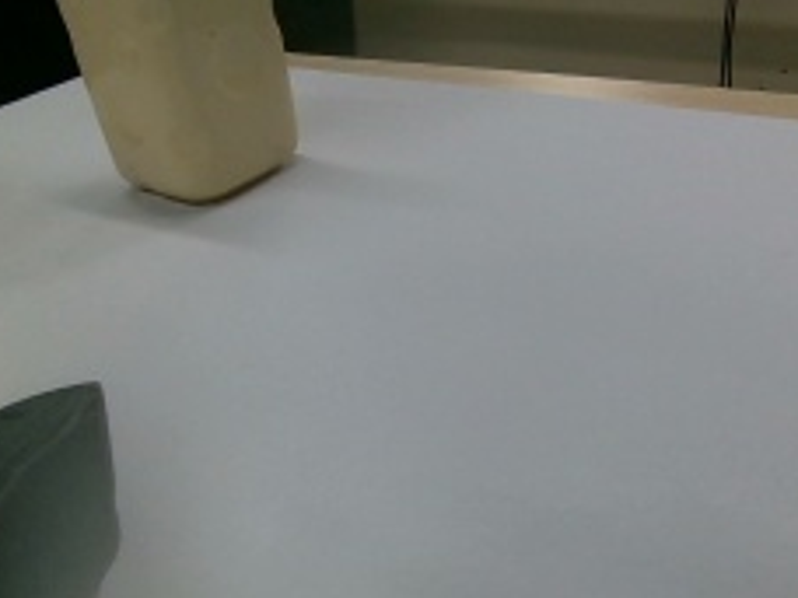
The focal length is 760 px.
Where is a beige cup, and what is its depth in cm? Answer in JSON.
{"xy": [169, 19], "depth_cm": 33.0}
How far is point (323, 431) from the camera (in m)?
0.236
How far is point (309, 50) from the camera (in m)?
1.350
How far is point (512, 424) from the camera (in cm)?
22.9
